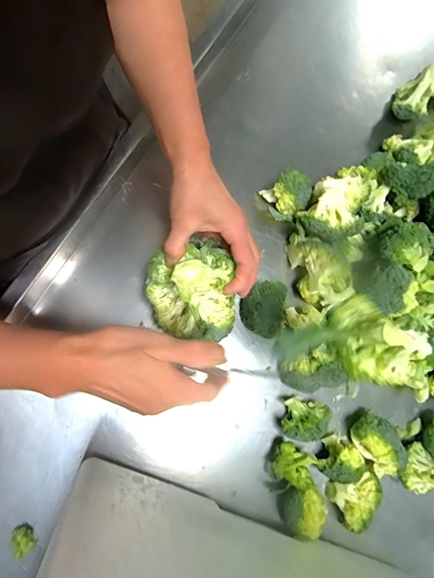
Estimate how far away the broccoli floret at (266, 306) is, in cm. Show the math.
Endpoints: (265, 280), (265, 338)
Actual span ≈ 7.1 cm
Span in pixels = 338 − 280 = 58 px
Focal length ≈ 370 px
Depth = focal length × actual span ÷ span in pixels = 370 × 7.1 ÷ 58 = 45.3 cm
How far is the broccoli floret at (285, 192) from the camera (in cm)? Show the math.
Endpoints: (269, 211), (308, 178)
Actual span ≈ 6.6 cm
Span in pixels = √((308 − 269)² + (211 − 178)²) = 51 px
Depth = focal length × actual span ÷ span in pixels = 370 × 6.6 ÷ 51 = 47.9 cm
